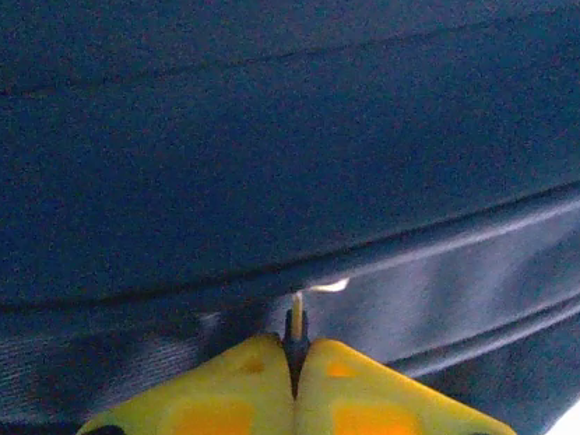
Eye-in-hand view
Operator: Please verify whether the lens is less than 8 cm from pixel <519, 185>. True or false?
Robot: False
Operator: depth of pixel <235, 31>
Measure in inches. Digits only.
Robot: 3.6
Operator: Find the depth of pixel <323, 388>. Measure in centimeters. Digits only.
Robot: 7.5
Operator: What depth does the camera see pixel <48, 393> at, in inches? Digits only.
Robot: 3.9
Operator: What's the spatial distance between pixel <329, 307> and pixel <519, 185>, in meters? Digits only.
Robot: 0.046
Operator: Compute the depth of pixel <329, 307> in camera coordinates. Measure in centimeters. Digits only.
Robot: 11.8
